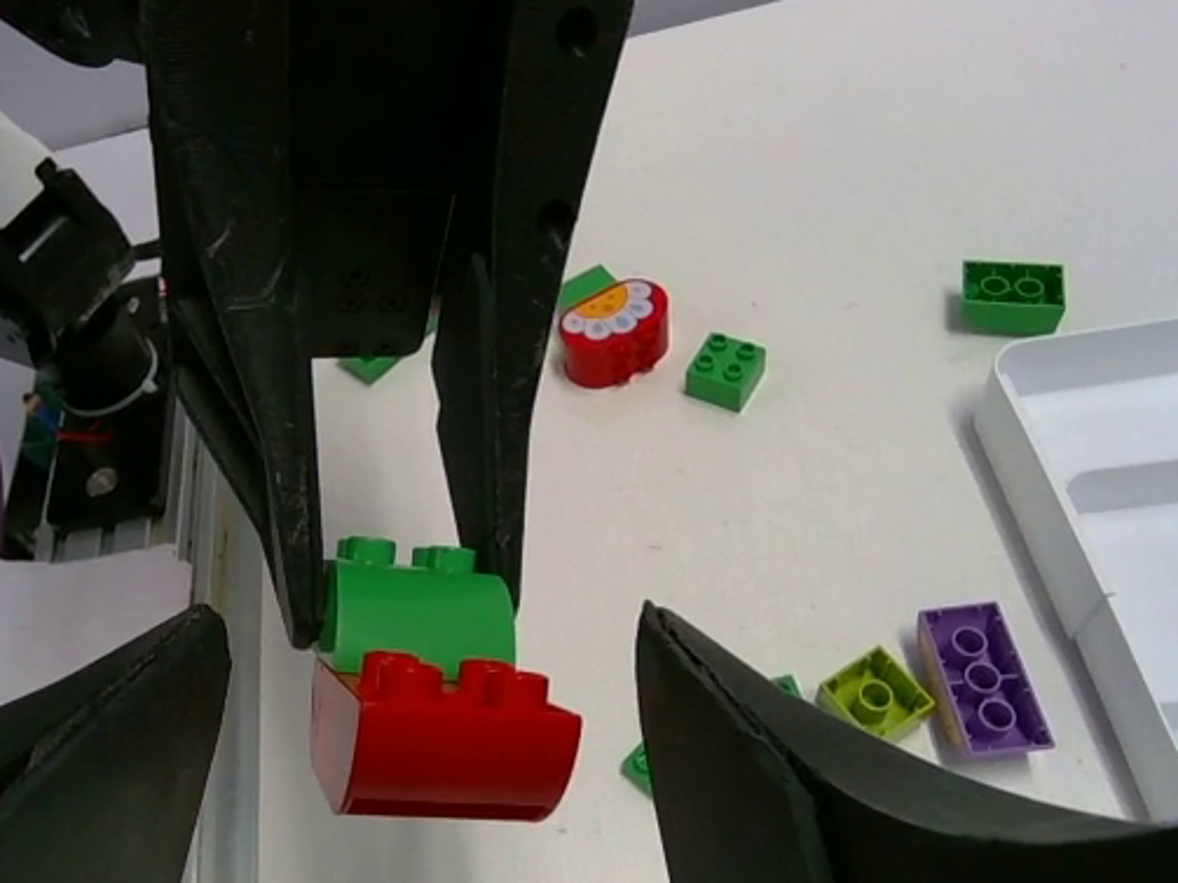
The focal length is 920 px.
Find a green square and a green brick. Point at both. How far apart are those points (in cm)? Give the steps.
Green square: at (872, 689), depth: about 37.8 cm
Green brick: at (1017, 300), depth: about 47.3 cm
Difference in the image plane: about 22.0 cm
Depth difference = 47.3 - 37.8 = 9.5 cm
Straight-line distance = sqrt(difference in the image plane^2 + depth difference^2) = sqrt(22.0^2 + 9.5^2) = 24.0 cm
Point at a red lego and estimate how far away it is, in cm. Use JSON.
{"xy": [408, 745], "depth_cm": 12.8}
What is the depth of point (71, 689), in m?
0.105
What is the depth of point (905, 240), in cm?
53.2
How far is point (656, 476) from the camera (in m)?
0.475
